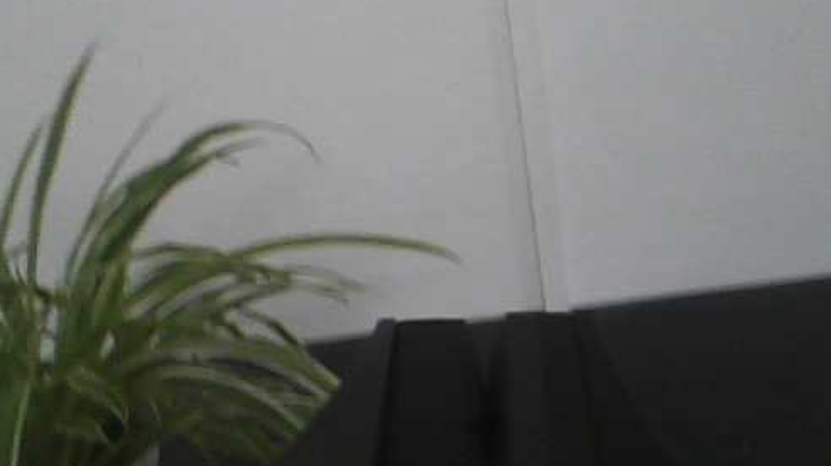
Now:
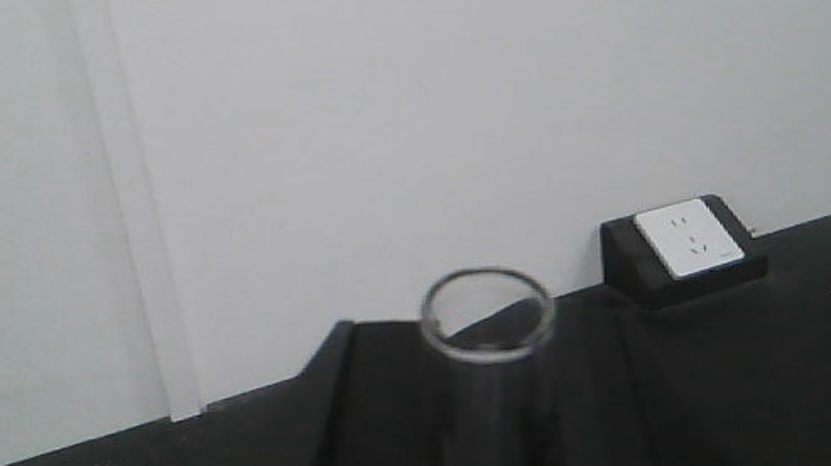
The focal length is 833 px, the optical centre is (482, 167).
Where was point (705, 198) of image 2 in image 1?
out of view
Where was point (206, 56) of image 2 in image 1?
[602, 17]
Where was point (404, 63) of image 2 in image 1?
[774, 28]
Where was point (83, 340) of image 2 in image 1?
[487, 240]
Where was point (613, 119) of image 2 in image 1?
out of view
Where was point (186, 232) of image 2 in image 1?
[571, 163]
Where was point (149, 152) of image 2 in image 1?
[549, 95]
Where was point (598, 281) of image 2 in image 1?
out of view
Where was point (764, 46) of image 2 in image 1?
out of view
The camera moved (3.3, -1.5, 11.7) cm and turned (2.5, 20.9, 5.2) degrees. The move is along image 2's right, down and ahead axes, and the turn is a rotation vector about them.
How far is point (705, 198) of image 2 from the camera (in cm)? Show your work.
Same point in image 1: out of view, so can't triangulate
Depth ≈ 91.0 cm
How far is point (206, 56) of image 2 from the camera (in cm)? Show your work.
Same point in image 1: (602, 17)
Lens distortion: small
Without the rotation = (602, 17) rotated by (-2.5, -20.9, -5.2) degrees = (282, 56)
Parallax in x = 282 - 206 = 76 px
Pixels from centre = 282 - 482 = -200 px
Depth = (focal length · move right - pixels from centre · move ahead) / parallax = (833 · 3.3 - (-200) · 11.7) / 76 = (2748.9 - (-2340)) / 76 = 5088.9 / 76 = 67.0 cm
